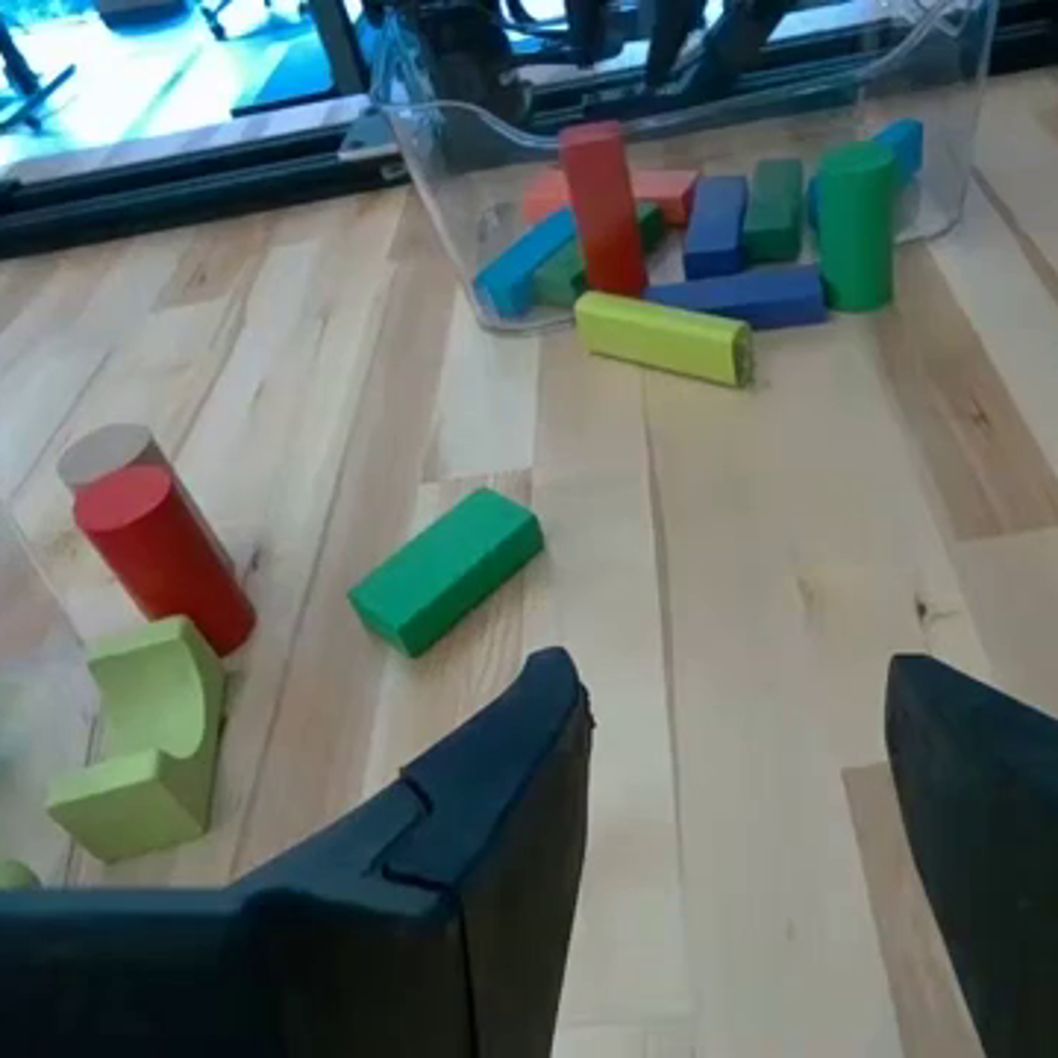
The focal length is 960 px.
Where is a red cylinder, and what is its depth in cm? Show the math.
Pixel: (133, 515)
Edge pixels: (108, 478), (234, 648)
Span in pixels = sqrt((234 - 108)^2 + (648 - 478)^2) = 212 px
True span: about 6.6 cm
Distance = focal length * true span / span in pixels = 960 * 6.6 / 212 = 29.9 cm
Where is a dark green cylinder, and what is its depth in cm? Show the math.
Pixel: (859, 171)
Edge pixels: (858, 142), (858, 310)
Span in pixels = 310 - 142 = 168 px
True span: about 6.5 cm
Distance = focal length * true span / span in pixels = 960 * 6.5 / 168 = 37.1 cm
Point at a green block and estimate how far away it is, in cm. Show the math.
Pixel: (442, 574)
Edge pixels: (375, 631), (519, 506)
Span in pixels = sqrt((519 - 375)^2 + (631 - 506)^2) = 191 px
True span: about 6.2 cm
Distance = focal length * true span / span in pixels = 960 * 6.2 / 191 = 31.2 cm
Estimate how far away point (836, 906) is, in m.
0.220
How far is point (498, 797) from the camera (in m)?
0.070
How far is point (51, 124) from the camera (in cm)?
345.2
